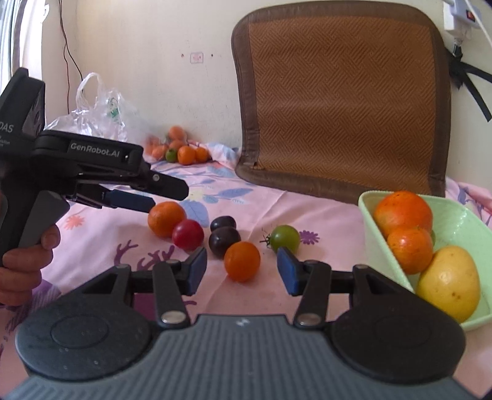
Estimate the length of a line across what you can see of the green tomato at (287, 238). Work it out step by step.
Physical size ≈ 3.1 cm
Edge pixels: (267, 237), (300, 240)
Size in pixels = √((300 - 267)² + (240 - 237)²) = 33 px
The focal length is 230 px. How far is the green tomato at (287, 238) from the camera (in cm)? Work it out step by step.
Distance from the camera = focal length × physical size / size in pixels = 230 × 3.1 / 33 = 21.6 cm
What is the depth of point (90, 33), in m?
0.488
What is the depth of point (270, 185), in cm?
35.7
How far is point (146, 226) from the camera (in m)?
0.248
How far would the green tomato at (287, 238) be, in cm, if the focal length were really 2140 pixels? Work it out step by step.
Distance from the camera = focal length × physical size / size in pixels = 2140 × 3.1 / 33 = 201.0 cm
